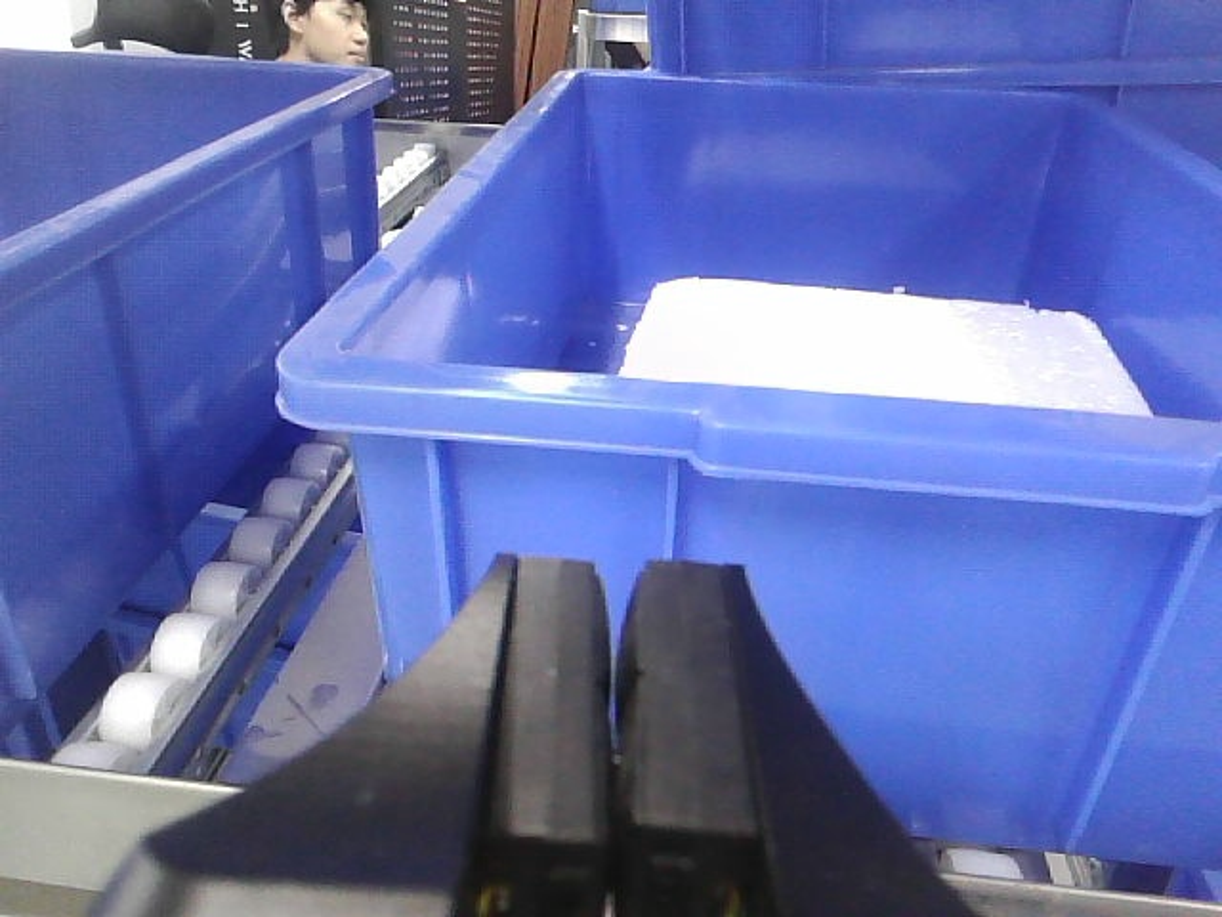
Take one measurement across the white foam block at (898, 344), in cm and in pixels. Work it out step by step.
Actual size ≈ 24.1 cm
Endpoints: (638, 325), (1119, 361)
Size in pixels = √((1119 − 638)² + (361 − 325)²) = 482 px
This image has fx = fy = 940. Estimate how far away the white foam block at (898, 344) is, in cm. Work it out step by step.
Depth = focal length × actual size ÷ size in pixels = 940 × 24.1 ÷ 482 = 47.0 cm
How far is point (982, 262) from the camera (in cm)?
65.8
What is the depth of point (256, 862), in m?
0.060
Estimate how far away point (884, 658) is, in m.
0.285
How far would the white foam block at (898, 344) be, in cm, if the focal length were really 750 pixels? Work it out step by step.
Depth = focal length × actual size ÷ size in pixels = 750 × 24.1 ÷ 482 = 37.5 cm
